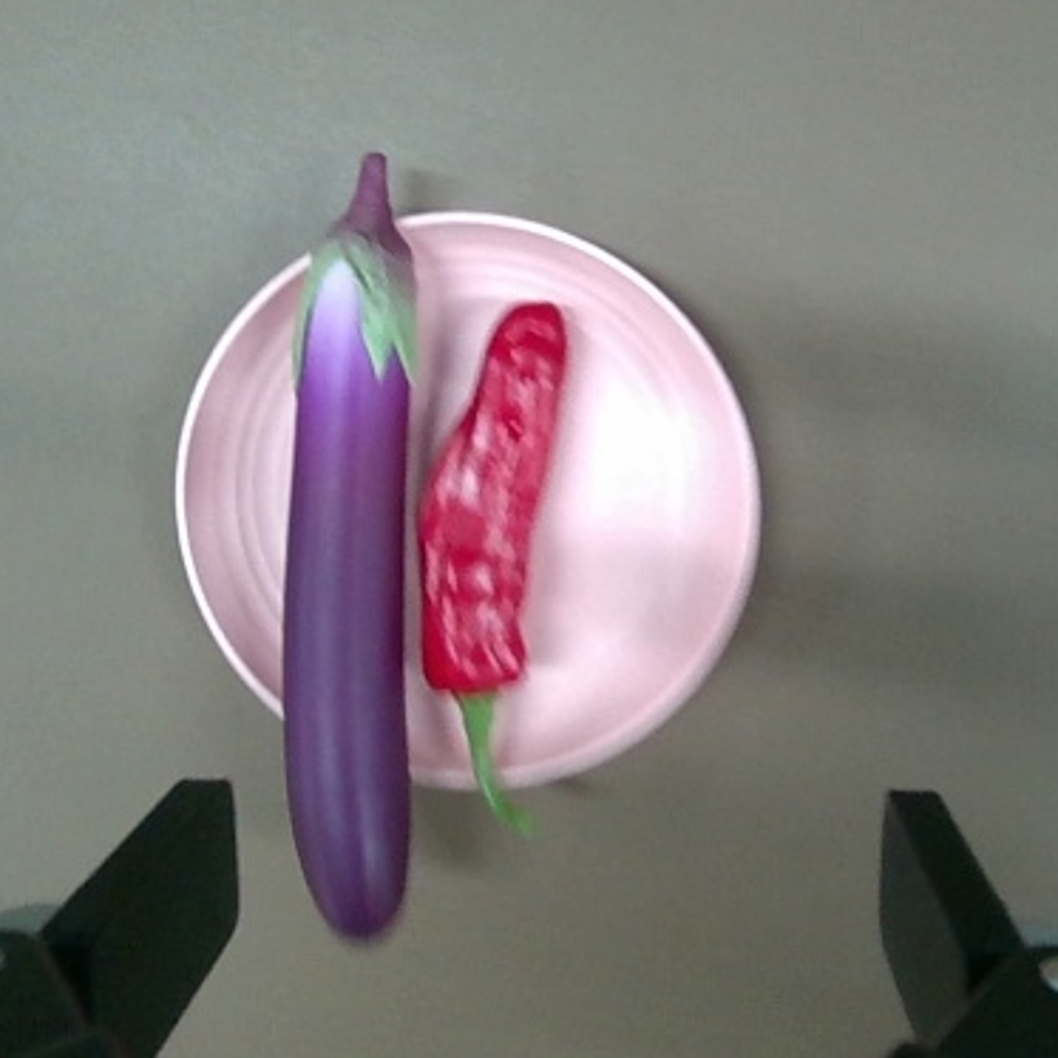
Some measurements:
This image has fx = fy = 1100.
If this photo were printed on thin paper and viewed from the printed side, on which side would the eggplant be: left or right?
left
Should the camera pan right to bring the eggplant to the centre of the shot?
no
